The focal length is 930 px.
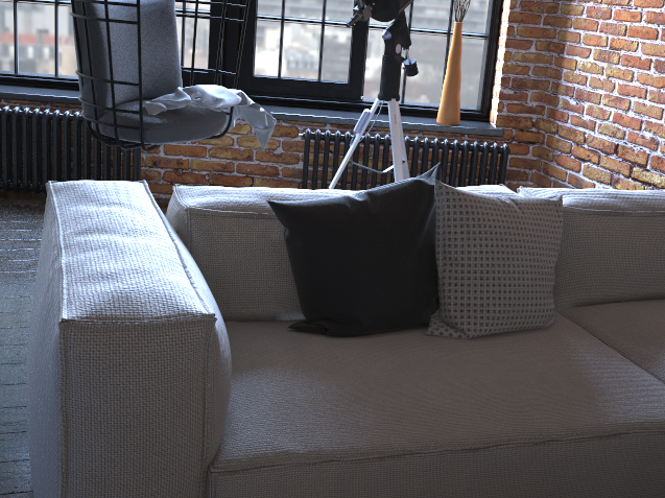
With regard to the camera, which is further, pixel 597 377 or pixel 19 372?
pixel 19 372

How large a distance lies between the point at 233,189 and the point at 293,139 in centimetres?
250

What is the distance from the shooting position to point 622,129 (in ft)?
13.8

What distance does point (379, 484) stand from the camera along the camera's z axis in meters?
1.78

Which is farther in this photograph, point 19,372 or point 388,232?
point 19,372

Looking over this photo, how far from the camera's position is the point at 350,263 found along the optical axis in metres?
2.21

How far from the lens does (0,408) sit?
2589mm

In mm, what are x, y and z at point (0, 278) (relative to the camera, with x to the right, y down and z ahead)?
(-1285, 113, 3608)

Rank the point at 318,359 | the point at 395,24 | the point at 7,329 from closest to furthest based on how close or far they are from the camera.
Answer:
the point at 318,359
the point at 7,329
the point at 395,24

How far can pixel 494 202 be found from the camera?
233 cm

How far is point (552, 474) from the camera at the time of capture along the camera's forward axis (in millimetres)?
1896

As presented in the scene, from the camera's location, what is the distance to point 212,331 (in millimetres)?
1613

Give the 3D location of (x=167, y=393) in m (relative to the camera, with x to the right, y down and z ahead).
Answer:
(-0.28, 0.24, 1.58)

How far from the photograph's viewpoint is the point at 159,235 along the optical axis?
205 centimetres

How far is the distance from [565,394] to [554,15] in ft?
10.4

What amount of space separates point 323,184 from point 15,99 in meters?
1.66

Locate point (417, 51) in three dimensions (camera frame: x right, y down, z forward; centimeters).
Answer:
(383, -894, 4169)

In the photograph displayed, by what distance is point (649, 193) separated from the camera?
2.81m

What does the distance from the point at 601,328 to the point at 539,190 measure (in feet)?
1.65

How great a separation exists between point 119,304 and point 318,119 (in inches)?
131

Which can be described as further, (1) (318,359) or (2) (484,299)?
(2) (484,299)

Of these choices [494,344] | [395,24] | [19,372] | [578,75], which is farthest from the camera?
[578,75]

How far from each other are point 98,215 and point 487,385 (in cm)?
95
